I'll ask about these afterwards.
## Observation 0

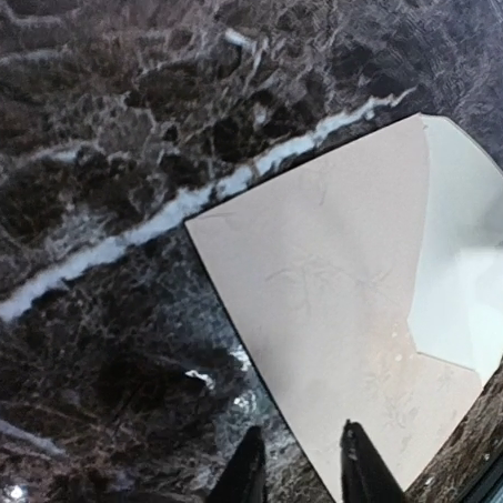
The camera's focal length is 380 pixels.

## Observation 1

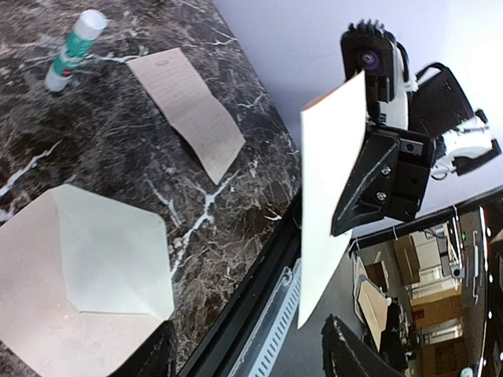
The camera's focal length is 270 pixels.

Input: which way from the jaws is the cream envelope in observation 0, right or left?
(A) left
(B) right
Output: B
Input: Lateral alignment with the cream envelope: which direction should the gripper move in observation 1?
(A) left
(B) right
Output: A
